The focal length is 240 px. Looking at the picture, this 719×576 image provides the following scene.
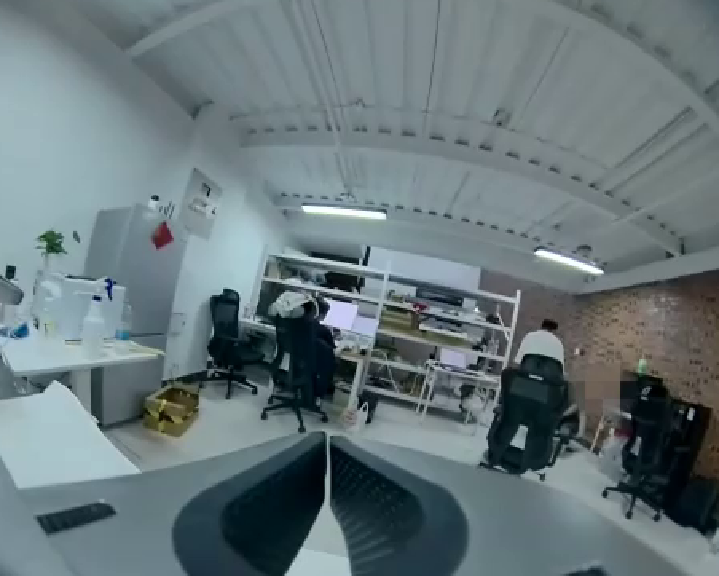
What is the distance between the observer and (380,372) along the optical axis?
345.5 centimetres

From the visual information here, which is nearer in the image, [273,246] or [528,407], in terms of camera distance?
[528,407]

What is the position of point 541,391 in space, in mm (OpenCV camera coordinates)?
(1218, 632, 1316)

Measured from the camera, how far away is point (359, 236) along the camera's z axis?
4098 mm

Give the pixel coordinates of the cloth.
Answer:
[26,436]

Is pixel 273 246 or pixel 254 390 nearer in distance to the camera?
pixel 254 390

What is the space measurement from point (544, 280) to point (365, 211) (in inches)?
131.63

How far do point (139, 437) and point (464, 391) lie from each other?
155.70 inches

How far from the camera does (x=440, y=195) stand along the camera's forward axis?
305.3 cm

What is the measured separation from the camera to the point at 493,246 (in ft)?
12.614

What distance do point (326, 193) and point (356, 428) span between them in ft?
10.660

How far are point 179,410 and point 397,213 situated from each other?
143.34 inches

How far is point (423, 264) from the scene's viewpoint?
5291 millimetres

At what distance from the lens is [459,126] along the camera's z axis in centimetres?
188.3

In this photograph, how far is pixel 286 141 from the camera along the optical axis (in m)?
2.282

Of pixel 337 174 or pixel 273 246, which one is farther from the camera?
pixel 273 246

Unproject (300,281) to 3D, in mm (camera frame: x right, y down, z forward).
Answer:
(-925, -111, 3692)

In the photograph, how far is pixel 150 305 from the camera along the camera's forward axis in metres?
1.252
